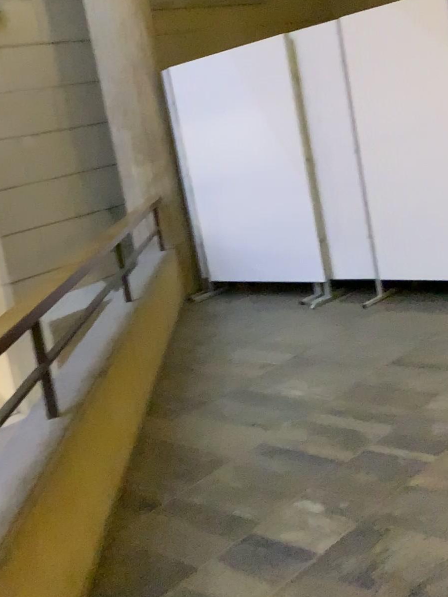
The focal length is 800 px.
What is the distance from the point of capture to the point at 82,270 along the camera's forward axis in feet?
12.3

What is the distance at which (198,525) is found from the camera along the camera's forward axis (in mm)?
3003

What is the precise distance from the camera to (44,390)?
316cm

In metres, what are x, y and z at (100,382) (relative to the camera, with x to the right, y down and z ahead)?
(-0.54, 0.37, 3.50)

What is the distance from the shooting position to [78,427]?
3022 mm

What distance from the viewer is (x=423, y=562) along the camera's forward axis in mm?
2541

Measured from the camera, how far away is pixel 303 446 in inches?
139

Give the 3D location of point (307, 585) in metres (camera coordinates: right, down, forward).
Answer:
(0.25, 0.87, 2.53)

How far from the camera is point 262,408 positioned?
402 cm

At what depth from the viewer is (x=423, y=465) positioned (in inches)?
125

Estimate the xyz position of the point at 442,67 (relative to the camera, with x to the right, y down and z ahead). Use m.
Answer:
(1.33, -1.40, 4.87)

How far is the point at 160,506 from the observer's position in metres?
3.19
